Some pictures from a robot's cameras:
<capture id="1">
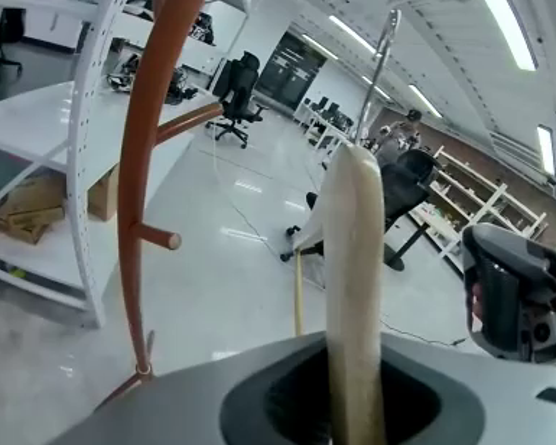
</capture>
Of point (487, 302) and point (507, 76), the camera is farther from point (507, 76).
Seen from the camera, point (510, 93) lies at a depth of 1.49 meters.
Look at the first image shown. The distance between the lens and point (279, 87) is 4.72 meters.
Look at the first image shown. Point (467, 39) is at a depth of 1.42 meters.
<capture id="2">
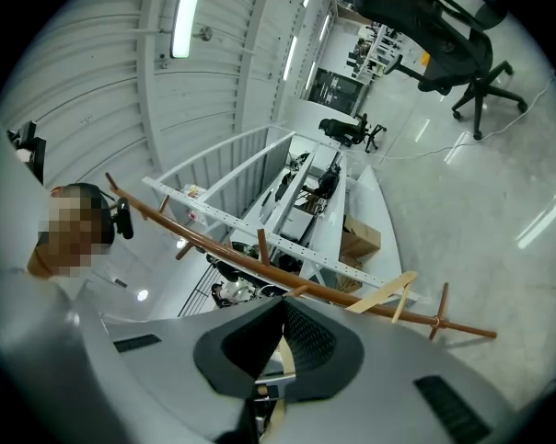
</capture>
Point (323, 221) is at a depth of 1.14 meters.
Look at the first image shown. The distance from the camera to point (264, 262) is 1.42 meters.
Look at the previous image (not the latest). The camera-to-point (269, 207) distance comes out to 1.97 meters.
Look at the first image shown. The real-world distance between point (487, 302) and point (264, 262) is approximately 1.33 meters.
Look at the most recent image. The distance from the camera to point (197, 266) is 5.03 meters.
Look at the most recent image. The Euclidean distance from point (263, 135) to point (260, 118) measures 1.69 meters.
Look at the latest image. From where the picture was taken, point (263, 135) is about 1.80 meters away.
